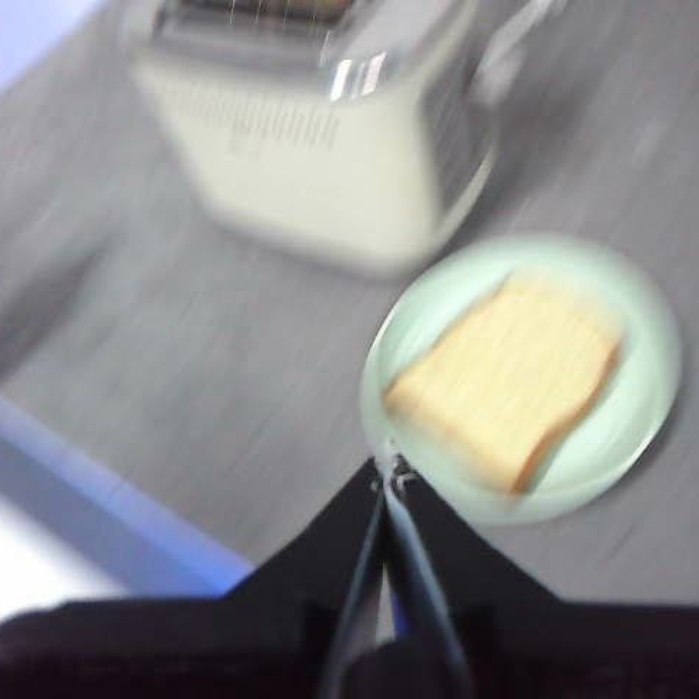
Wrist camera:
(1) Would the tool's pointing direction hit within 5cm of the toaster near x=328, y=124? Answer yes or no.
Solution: no
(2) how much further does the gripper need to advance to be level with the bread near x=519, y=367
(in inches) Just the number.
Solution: 11.4
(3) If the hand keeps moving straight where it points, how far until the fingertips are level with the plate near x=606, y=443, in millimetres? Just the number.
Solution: 250
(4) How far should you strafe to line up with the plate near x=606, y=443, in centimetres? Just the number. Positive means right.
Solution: 13.9
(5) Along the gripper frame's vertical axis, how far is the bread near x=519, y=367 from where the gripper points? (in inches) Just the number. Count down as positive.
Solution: 3.9
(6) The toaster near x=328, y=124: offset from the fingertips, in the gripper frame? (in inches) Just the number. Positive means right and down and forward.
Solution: (-1.4, -2.1, 12.4)
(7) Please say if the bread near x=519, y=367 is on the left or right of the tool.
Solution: right
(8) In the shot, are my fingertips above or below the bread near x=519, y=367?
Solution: below
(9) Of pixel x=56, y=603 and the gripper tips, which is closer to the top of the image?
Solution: the gripper tips
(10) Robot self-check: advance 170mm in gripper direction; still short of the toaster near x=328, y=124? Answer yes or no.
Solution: yes
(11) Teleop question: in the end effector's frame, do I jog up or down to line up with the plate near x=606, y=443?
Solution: down
